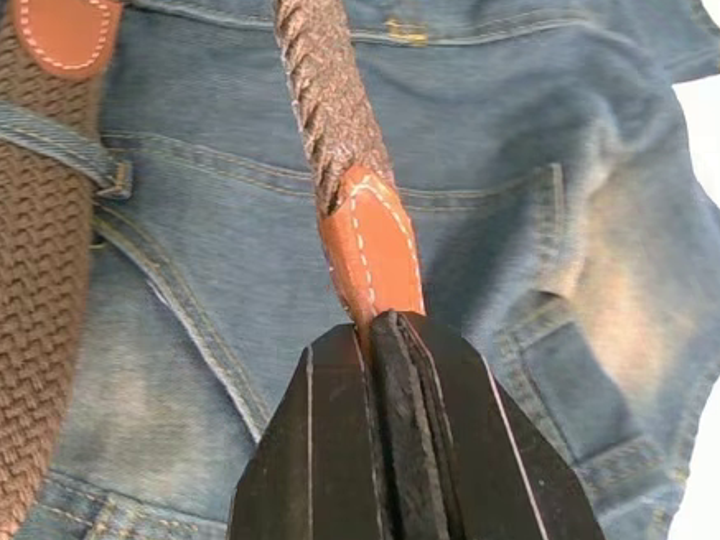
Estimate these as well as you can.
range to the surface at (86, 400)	18.4 cm
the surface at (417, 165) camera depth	27.6 cm
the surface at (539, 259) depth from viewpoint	27.5 cm
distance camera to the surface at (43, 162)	17.5 cm
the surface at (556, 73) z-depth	31.8 cm
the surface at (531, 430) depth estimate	6.9 cm
